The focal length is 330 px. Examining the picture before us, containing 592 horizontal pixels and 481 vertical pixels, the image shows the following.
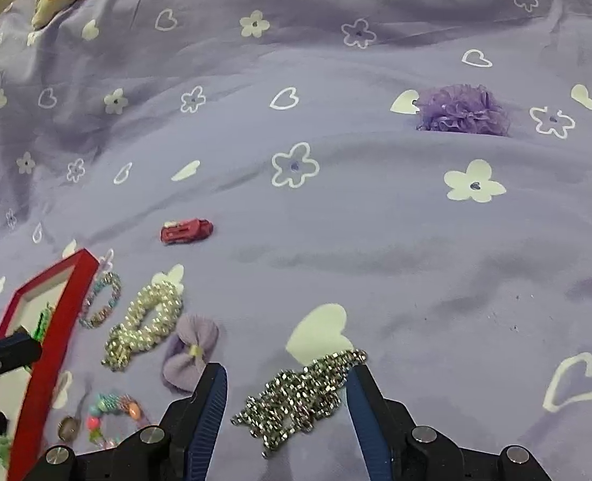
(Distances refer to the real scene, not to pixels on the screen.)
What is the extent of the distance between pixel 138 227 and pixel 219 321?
0.626 ft

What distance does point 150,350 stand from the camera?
213 millimetres

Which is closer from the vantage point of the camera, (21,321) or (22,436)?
(22,436)

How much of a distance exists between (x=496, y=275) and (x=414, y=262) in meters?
0.049

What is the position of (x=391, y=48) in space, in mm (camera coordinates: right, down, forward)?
(121, -246, 356)

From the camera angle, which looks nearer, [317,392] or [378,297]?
[317,392]

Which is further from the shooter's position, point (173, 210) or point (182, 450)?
point (173, 210)

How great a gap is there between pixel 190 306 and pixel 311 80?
299 millimetres

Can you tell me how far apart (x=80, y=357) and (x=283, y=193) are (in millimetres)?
236

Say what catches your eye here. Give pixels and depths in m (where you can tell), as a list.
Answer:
- colourful bead bracelet [113,410]
- tray [55,325]: 0.259 m
- purple flower scrunchie [461,109]: 0.225 m

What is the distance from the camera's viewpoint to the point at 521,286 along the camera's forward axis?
0.472ft

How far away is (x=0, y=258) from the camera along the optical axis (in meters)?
0.505

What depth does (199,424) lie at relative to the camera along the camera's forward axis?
0.078 metres

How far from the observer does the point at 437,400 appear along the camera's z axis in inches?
4.97

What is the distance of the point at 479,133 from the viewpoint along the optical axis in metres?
0.217

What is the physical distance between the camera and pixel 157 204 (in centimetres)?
34.0

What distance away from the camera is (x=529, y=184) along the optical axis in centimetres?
17.9

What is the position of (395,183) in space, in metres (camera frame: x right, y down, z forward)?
(0.071, -0.042, 0.227)
